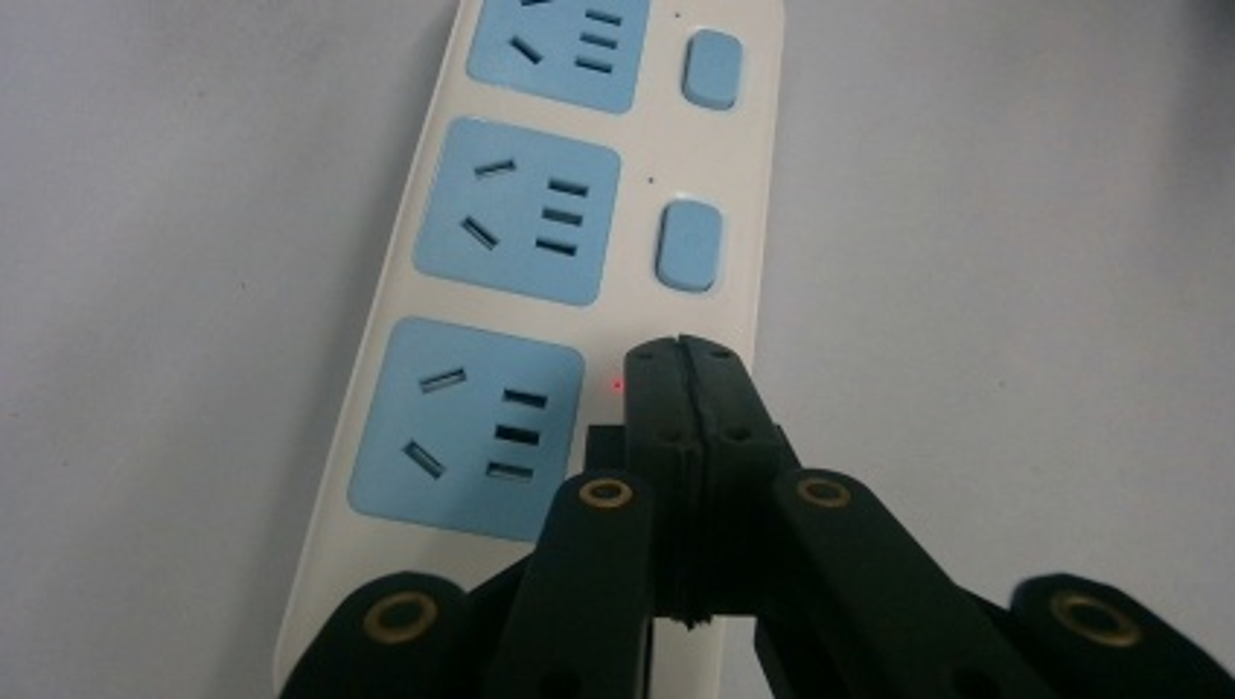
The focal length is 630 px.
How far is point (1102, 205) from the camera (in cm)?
18.3
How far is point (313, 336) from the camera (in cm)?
13.8
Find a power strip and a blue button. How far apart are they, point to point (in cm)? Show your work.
Power strip: pixel (578, 243), depth: about 12.1 cm
Blue button: pixel (688, 257), depth: about 12.2 cm
Gap across the image: about 2.1 cm
Depth gap = 12.2 - 12.1 = 0.1 cm
Distance = sqrt(gap across the image^2 + depth gap^2) = sqrt(2.1^2 + 0.1^2) = 2.1 cm
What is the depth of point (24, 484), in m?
0.122
